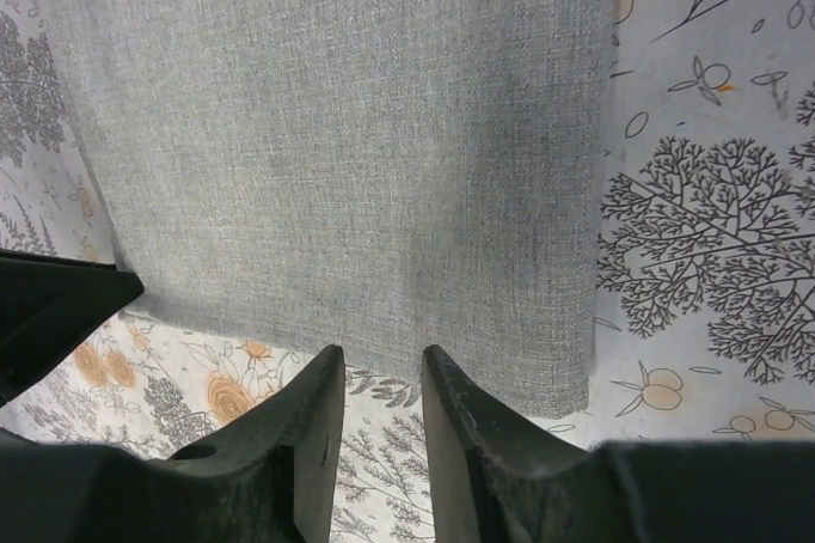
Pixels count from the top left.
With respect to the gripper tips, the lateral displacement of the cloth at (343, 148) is 0.014 m left.
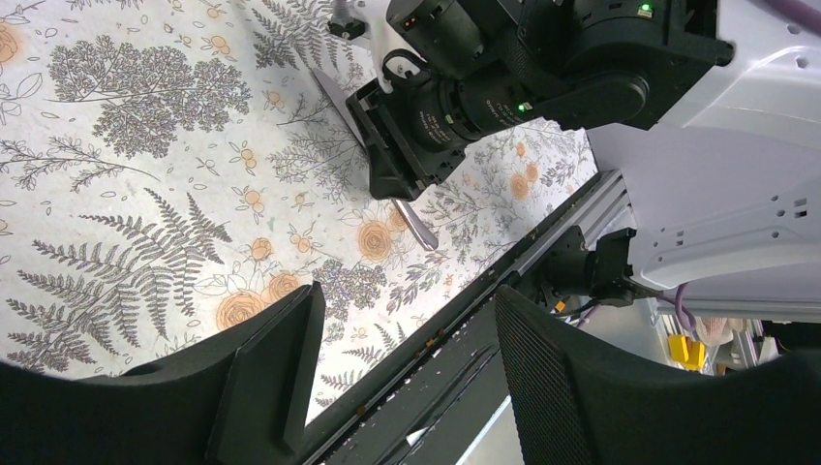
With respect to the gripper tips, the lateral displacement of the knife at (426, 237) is 0.017 m right.
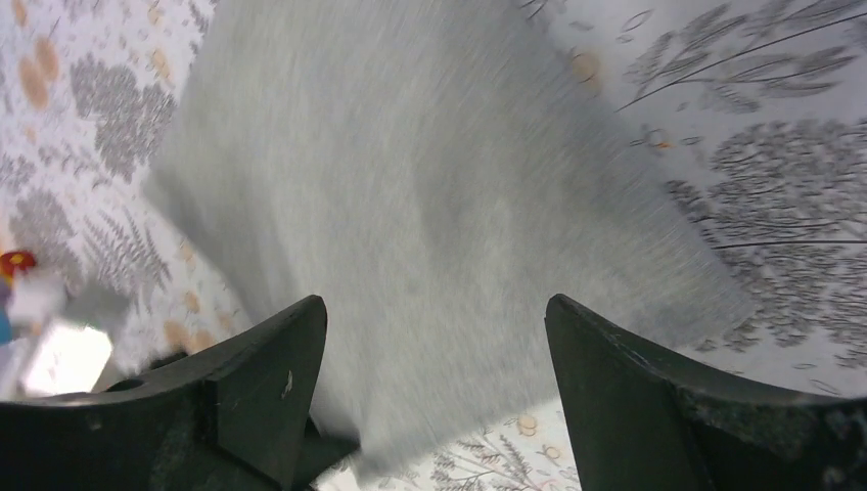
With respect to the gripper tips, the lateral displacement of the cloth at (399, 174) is 0.018 m left.
